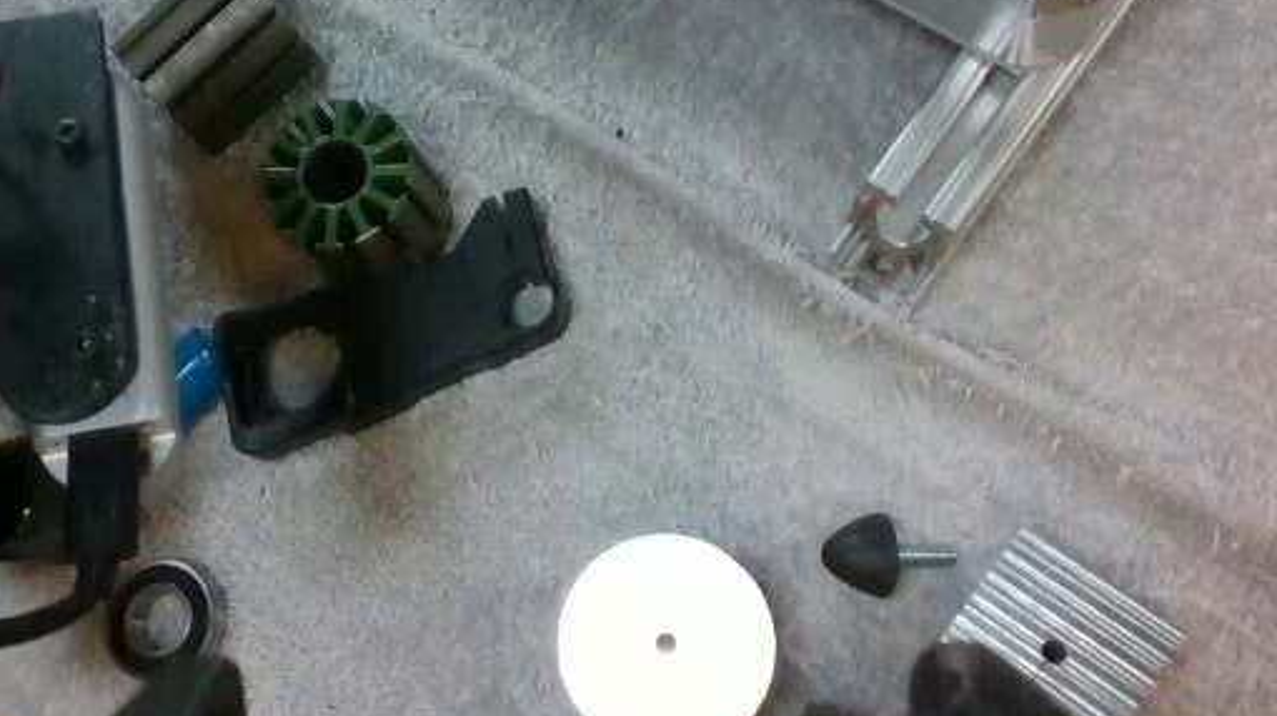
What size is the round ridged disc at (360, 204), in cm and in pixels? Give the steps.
Physical span ~ 4.5 cm
Edge pixels: (299, 120), (403, 263)
Span in pixels = sqrt((403 - 299)**2 + (263 - 120)**2) = 177 px
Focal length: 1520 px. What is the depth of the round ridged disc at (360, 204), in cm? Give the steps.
Distance from the camera = focal length * physical span / span in pixels = 1520 * 4.5 / 177 = 38.6 cm
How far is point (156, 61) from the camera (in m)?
0.400
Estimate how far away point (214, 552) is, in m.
0.405
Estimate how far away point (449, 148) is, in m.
0.416
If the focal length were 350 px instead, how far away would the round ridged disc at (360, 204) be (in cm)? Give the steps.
Distance from the camera = focal length * physical span / span in pixels = 350 * 4.5 / 177 = 8.9 cm
